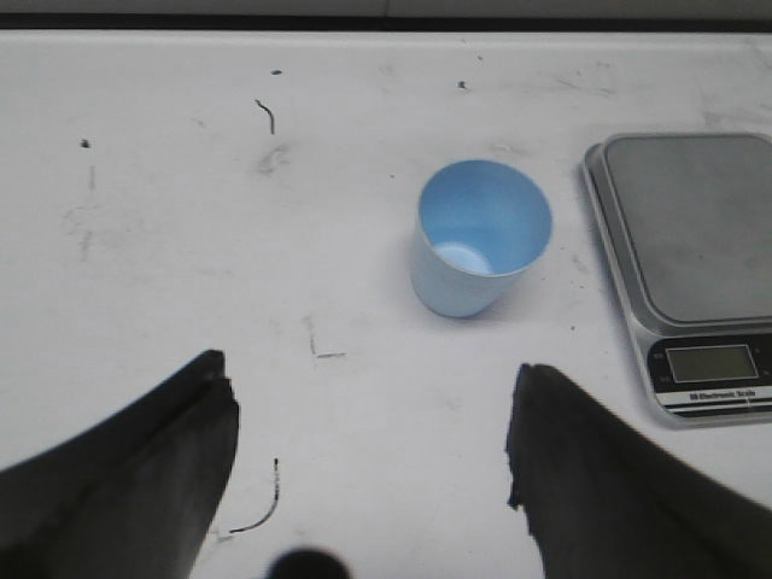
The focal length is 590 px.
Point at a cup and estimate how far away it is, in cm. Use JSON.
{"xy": [484, 223], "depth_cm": 38.5}
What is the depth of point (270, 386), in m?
0.35
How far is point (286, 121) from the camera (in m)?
0.44
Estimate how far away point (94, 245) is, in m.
0.38
